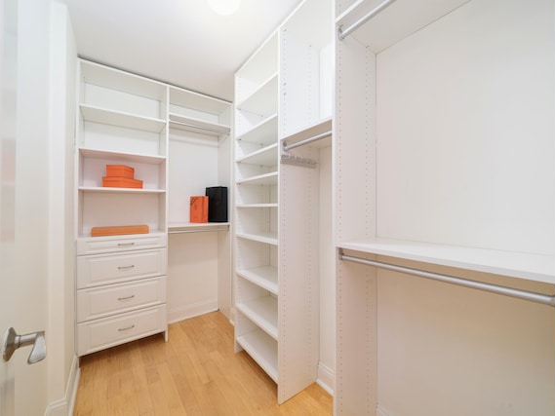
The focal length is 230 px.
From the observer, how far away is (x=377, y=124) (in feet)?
4.10

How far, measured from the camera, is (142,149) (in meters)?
2.34

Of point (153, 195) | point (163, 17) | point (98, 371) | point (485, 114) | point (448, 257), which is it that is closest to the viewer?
point (448, 257)

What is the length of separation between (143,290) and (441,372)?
216 centimetres

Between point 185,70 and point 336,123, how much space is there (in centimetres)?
168

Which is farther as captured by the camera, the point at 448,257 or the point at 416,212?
the point at 416,212

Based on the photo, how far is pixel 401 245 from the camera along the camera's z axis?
1.00 metres

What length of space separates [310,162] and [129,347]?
2.27 m

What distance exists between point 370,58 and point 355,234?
0.95 metres

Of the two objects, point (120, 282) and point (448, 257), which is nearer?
point (448, 257)

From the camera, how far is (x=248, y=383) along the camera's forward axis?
162 cm

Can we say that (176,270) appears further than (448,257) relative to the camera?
Yes

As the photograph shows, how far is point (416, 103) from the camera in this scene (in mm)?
1103

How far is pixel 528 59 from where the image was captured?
2.62 feet

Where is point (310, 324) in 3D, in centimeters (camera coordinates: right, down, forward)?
(24, 83, 161)

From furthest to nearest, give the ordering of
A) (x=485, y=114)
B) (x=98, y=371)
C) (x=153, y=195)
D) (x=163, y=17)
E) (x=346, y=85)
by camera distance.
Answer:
1. (x=153, y=195)
2. (x=98, y=371)
3. (x=163, y=17)
4. (x=346, y=85)
5. (x=485, y=114)

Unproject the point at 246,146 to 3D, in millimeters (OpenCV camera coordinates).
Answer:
(-286, -569, 2107)

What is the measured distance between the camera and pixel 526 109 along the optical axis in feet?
2.64

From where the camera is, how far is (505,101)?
847mm

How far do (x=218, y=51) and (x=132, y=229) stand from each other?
1.67 m

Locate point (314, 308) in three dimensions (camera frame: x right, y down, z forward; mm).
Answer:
(270, 727, 1638)

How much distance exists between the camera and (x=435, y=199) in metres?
1.05

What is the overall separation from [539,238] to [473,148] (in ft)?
1.30
